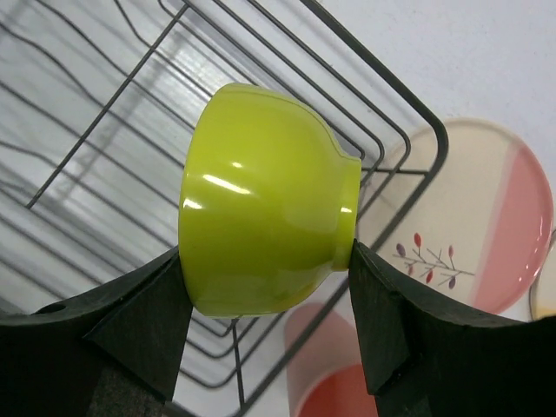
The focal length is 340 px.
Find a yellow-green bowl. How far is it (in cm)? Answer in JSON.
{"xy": [269, 195], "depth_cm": 11.5}
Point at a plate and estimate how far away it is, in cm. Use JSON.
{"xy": [473, 238], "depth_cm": 34.6}
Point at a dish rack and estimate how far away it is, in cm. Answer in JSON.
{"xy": [109, 82], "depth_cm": 28.9}
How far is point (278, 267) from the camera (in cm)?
12.1
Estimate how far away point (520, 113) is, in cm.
34.6
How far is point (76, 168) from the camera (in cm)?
29.2
